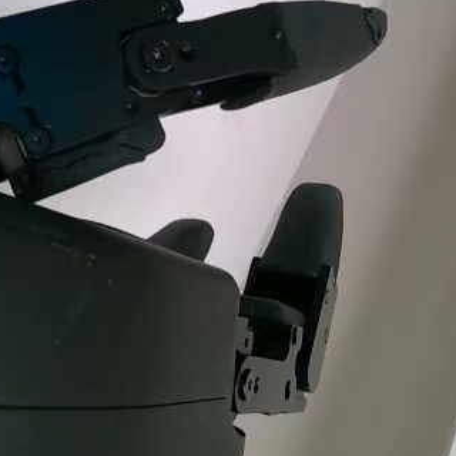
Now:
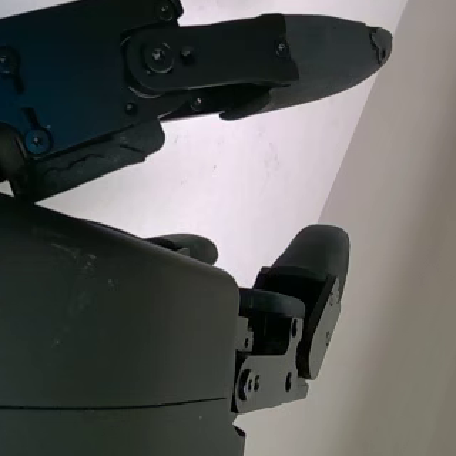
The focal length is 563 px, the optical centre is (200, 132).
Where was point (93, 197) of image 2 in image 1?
hidden
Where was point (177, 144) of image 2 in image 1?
hidden
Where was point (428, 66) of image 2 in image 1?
[404, 61]
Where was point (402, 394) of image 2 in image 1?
[361, 387]
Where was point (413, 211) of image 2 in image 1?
[383, 204]
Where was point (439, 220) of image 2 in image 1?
[408, 214]
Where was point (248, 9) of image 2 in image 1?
out of view
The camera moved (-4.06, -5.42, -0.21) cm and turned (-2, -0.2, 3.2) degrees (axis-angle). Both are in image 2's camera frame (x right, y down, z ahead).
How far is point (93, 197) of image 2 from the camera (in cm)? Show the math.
In image 1: hidden, so can't triangulate
Estimated depth ≈ 29.9 cm
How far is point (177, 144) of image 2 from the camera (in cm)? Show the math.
In image 1: hidden, so can't triangulate
Estimated depth ≈ 36.2 cm
